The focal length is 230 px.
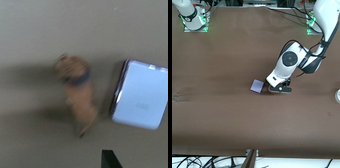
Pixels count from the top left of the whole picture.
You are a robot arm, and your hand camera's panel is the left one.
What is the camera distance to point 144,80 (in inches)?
12.84

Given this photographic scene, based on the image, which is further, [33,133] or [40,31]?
[33,133]

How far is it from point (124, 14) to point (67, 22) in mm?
79

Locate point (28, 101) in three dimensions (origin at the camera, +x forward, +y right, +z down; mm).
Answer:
(308, -76, 25)

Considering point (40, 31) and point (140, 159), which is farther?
point (140, 159)

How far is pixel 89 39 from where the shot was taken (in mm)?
309

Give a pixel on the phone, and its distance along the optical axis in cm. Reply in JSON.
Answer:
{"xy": [144, 94], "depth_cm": 33.1}

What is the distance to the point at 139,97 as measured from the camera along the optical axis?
0.330m

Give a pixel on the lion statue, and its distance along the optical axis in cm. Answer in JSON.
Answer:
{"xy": [77, 93], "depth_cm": 28.2}

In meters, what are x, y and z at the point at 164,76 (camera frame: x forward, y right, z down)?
(0.331, 0.109, -0.012)

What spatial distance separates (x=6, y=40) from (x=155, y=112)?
22.8 centimetres

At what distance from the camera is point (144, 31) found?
32.4 centimetres

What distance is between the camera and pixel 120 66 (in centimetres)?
32.7

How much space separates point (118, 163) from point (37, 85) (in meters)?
0.192

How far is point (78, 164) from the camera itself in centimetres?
34.7

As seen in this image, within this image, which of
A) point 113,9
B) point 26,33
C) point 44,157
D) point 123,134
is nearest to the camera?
point 26,33

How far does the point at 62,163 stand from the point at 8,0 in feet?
0.788

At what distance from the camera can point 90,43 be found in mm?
310

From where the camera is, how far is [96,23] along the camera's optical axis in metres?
0.306
